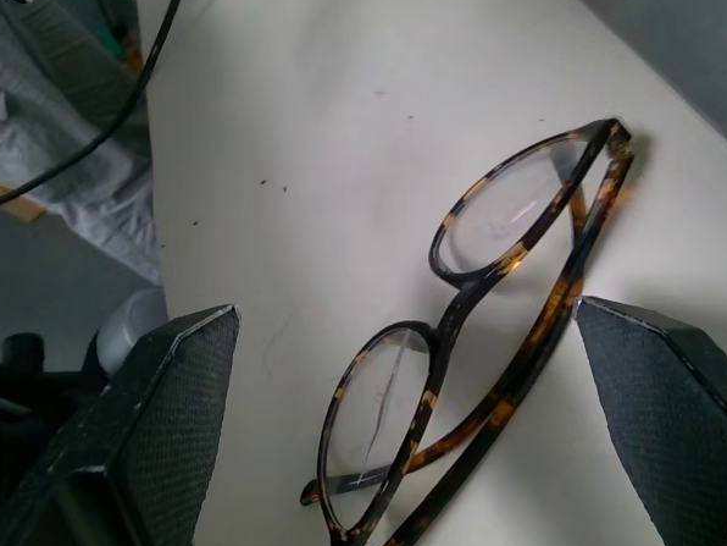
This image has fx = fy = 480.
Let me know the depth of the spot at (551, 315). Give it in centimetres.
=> 12.3 centimetres
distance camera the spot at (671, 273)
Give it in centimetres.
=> 11.5 centimetres
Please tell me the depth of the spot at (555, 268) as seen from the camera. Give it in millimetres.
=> 129 millimetres
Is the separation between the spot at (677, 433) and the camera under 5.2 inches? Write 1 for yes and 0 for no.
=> 1
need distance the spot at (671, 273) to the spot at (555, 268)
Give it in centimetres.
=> 2.7 centimetres
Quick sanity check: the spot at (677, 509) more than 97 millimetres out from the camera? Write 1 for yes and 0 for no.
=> 0
